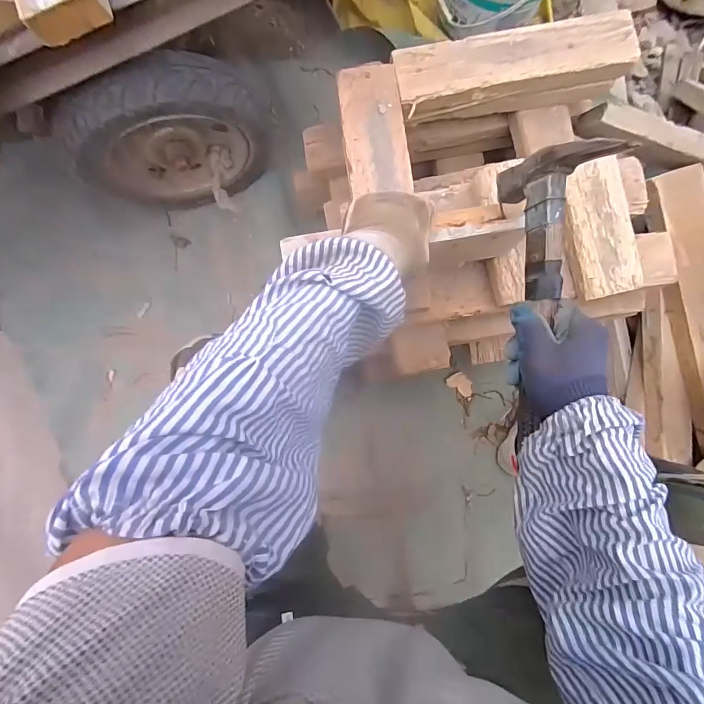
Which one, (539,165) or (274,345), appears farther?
(539,165)

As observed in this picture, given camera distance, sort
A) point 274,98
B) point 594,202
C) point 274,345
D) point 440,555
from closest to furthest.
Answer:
point 274,345
point 594,202
point 440,555
point 274,98

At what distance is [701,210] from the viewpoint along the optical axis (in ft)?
2.19

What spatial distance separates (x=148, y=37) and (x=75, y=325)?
0.79 meters

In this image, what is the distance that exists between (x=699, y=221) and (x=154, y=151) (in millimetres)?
1012

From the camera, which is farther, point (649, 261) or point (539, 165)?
point (649, 261)

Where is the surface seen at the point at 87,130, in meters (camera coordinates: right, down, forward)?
(-0.414, -0.347, 0.602)

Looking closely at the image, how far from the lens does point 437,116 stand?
611 millimetres

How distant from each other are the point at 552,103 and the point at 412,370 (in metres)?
0.47

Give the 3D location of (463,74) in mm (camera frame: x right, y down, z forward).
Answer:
(161, -401, 556)

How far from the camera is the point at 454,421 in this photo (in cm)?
88.2

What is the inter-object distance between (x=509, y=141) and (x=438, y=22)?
49.9cm

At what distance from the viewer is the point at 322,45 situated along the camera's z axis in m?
0.97

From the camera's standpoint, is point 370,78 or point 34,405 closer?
point 370,78

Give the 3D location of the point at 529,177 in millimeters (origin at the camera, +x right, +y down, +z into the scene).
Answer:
(172, -169, 373)

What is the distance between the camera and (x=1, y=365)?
91.4cm

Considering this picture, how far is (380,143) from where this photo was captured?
1.803 ft

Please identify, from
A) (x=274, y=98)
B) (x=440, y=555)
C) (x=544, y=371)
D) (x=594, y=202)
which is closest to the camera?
(x=544, y=371)

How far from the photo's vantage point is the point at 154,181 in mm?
813

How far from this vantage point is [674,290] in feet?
2.29

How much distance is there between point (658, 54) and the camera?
0.96m

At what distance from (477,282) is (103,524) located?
52.7 centimetres

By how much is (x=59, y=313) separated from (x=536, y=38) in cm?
119.0
